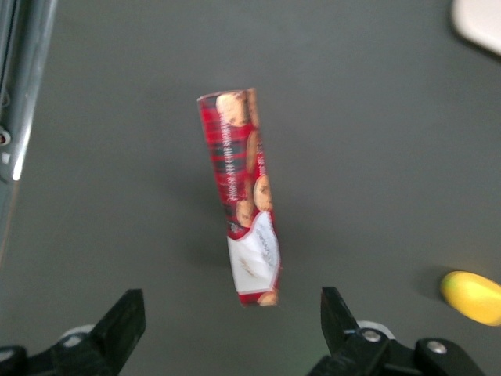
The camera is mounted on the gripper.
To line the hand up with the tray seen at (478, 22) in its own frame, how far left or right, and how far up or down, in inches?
right by 9.8 in, up by 7.9 in
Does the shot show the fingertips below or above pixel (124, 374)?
above
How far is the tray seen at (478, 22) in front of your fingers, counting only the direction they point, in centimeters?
18.8 cm
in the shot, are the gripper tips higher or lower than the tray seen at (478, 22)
lower
